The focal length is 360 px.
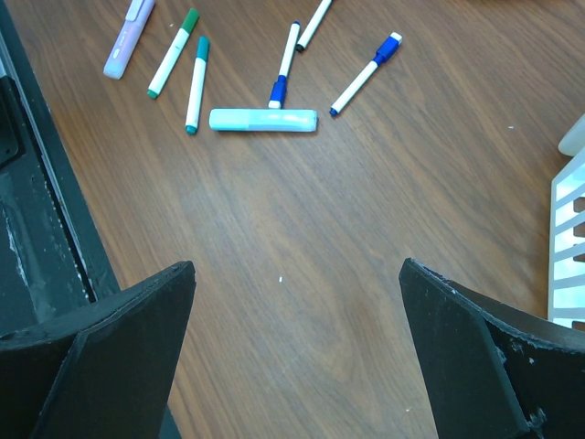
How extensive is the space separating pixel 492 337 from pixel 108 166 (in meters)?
0.451

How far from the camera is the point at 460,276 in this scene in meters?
0.329

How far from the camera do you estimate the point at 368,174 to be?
36.5 cm

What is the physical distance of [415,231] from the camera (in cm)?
34.5

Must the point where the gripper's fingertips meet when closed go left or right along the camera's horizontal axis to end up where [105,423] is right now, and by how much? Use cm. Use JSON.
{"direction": "left", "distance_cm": 4.4}

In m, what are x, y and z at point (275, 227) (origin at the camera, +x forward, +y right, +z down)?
(0.372, -0.025, 0.002)

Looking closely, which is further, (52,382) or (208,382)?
(208,382)

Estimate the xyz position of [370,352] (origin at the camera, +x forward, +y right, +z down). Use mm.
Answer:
(330, 65, 117)

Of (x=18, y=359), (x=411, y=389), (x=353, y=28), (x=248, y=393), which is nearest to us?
(x=18, y=359)

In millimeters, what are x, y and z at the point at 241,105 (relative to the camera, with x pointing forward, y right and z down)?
(409, -66, -136)

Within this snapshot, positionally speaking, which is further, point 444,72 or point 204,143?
point 204,143

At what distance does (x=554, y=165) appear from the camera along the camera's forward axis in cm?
33.3

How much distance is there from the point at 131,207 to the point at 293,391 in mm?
268

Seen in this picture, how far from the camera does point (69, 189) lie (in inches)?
17.07

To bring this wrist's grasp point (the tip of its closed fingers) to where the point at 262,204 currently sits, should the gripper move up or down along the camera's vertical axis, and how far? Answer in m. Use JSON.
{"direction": "up", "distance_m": 0.040}

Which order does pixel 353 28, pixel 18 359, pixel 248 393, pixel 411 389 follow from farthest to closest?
1. pixel 353 28
2. pixel 248 393
3. pixel 411 389
4. pixel 18 359

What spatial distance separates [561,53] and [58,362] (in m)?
0.463

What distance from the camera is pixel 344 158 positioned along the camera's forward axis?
37.4 cm

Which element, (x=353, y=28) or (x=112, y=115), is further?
(x=112, y=115)

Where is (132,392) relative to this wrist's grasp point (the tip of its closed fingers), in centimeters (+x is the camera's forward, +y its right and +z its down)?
(-5.3, -4.4, 2.7)

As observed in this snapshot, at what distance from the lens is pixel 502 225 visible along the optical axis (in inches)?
13.03

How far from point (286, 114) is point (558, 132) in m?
0.265

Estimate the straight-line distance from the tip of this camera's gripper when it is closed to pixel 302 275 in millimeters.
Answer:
210

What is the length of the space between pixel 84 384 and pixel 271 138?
344 millimetres

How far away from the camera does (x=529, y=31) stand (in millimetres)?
364

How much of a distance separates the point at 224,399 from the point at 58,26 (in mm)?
534

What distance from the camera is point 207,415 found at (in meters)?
0.347
